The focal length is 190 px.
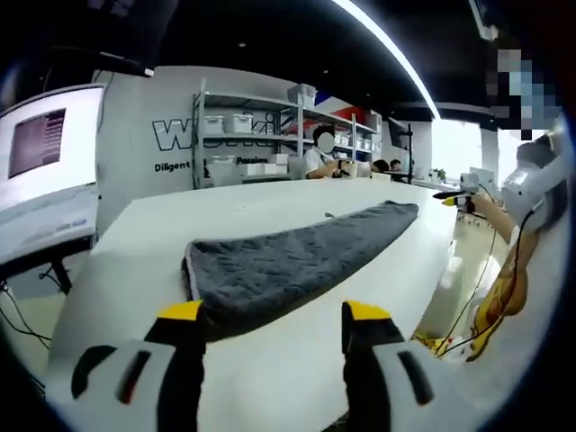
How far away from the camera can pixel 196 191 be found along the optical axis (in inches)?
42.48

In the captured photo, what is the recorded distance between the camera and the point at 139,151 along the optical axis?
1832mm

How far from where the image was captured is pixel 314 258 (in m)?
0.290

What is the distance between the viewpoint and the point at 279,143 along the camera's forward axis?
3.122m

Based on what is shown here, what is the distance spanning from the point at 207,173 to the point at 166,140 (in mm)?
775

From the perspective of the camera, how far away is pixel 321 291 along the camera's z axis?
0.230 meters

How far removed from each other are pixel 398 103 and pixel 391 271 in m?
5.494

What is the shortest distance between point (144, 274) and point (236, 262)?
0.567 feet

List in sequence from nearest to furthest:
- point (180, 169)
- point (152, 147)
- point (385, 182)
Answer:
point (385, 182)
point (152, 147)
point (180, 169)

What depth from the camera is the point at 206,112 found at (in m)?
2.251

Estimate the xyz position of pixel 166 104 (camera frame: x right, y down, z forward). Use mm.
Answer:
(-1584, -1531, 1884)

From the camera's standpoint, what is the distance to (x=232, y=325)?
0.532 ft

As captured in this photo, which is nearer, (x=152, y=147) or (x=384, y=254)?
(x=384, y=254)

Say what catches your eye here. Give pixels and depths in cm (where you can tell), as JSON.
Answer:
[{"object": "table stand metal shelves", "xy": [247, 135], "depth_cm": 215.1}, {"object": "white table", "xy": [135, 244], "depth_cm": 35.3}, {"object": "grey towel", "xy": [297, 262], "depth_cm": 28.2}, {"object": "monitor", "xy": [49, 143]}]

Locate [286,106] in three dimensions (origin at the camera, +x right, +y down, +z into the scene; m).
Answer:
(0.052, -1.716, 2.588)

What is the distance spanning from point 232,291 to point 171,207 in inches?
26.22

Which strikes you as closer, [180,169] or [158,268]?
[158,268]

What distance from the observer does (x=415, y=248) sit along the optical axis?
0.342 m
